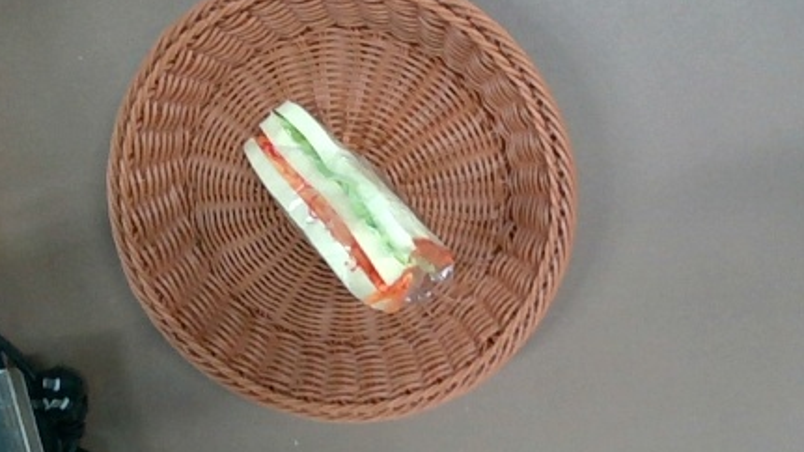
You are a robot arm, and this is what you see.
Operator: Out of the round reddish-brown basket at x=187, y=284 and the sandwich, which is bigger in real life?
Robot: the round reddish-brown basket
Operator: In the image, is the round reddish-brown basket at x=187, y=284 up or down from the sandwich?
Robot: down
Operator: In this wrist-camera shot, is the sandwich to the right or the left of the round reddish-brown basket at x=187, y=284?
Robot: right
